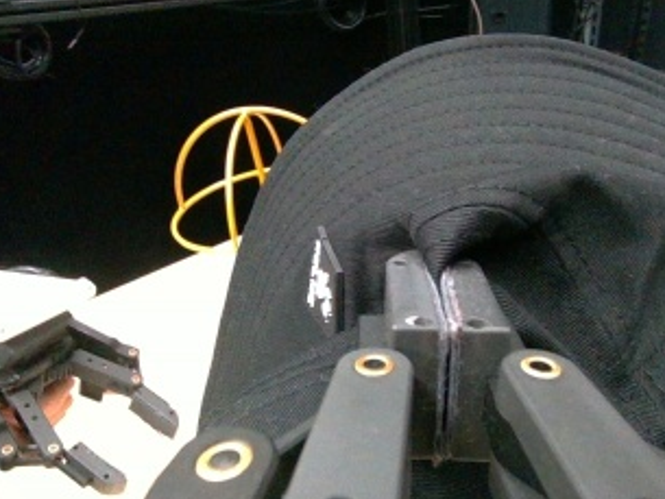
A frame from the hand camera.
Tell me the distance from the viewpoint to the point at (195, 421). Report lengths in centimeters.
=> 44.2
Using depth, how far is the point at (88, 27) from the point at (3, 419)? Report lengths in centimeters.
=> 101.4
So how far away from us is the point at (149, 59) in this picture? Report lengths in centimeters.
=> 116.7
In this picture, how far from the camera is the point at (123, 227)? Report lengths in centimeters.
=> 125.6
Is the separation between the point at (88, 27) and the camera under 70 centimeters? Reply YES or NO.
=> NO
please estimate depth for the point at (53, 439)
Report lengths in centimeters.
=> 30.5
